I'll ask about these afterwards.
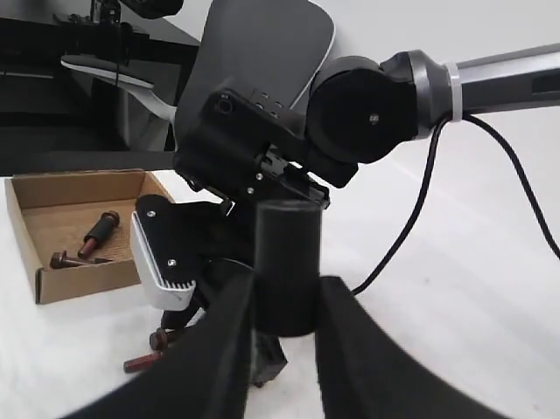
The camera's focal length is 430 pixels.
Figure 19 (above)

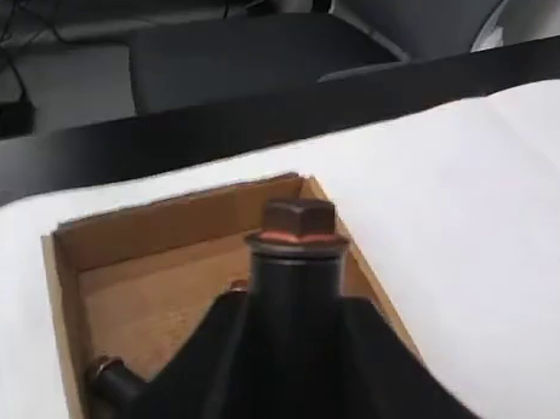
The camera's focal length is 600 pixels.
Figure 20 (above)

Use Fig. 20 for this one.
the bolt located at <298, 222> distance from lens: 0.109 m
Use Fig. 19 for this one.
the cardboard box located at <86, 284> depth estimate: 0.387 m
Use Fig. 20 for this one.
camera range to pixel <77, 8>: 1.795 m
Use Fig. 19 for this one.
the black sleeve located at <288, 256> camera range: 0.112 m
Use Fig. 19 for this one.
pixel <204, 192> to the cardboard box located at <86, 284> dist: 0.256 m
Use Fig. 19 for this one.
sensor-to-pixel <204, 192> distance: 0.622 m
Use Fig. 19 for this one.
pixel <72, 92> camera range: 2.408 m
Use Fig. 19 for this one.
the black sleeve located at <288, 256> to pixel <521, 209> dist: 0.809 m
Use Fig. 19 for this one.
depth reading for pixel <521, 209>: 0.794 m
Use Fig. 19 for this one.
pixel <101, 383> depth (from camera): 0.327 m
